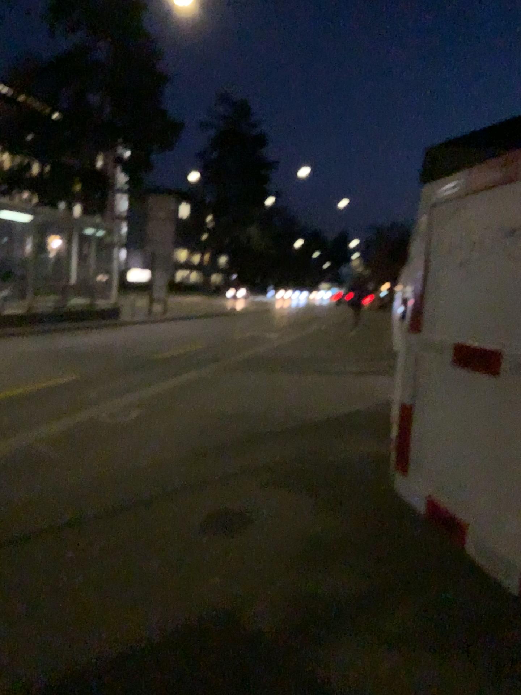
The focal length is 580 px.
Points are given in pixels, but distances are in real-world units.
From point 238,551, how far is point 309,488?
114cm

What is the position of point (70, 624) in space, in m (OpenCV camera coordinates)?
(-0.74, 1.11, 2.28)

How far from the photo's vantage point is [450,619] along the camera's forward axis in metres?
2.51

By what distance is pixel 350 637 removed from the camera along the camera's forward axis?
231cm

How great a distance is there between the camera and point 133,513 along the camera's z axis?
3.42 meters

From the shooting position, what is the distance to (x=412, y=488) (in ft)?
12.7

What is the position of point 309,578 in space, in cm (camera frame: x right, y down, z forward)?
(24, 114, 278)

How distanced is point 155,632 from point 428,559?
4.97ft

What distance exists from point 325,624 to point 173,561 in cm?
83

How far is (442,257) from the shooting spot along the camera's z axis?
362 centimetres

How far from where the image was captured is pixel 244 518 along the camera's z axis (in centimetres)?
345

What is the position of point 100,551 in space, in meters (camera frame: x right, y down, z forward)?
(-0.79, 1.05, 2.92)

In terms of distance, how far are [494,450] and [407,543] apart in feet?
2.43

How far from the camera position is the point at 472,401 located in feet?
10.4

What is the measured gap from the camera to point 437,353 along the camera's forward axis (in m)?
3.62

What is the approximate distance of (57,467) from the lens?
13.6ft

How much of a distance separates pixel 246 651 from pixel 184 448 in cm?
271
